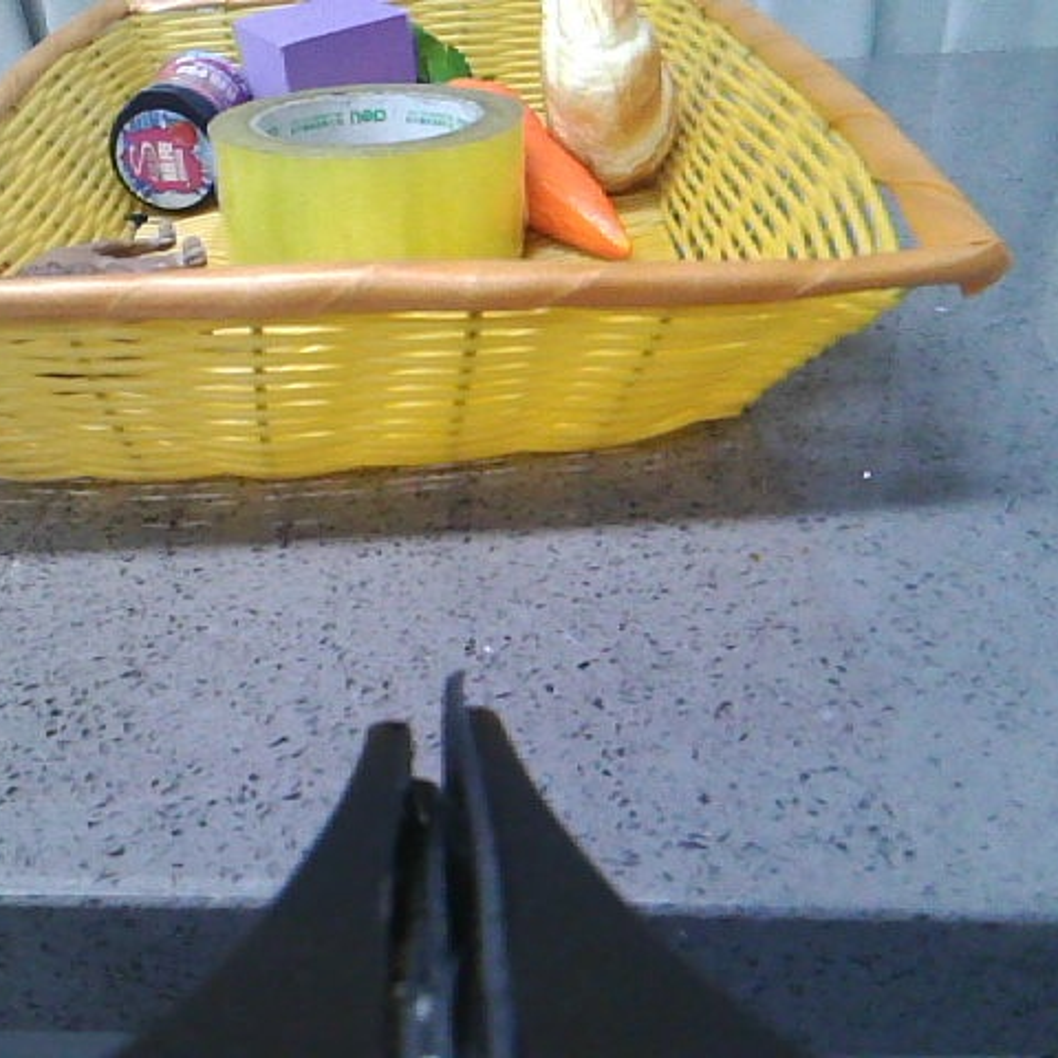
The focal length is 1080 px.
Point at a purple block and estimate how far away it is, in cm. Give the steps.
Position in the image: (322, 45)
Edges: (241, 54), (414, 36)
Apparent size = √((414 - 241)² + (54 - 36)²) = 174 px
True size ≈ 7.6 cm
Depth = focal length · true size / apparent size = 1080 · 7.6 / 174 = 47.2 cm
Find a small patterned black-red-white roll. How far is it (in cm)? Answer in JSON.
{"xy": [168, 142], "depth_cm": 44.0}
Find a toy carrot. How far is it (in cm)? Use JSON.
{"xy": [569, 188], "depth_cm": 39.4}
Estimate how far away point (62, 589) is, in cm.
25.3
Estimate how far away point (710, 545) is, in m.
0.25
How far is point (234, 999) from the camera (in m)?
0.07
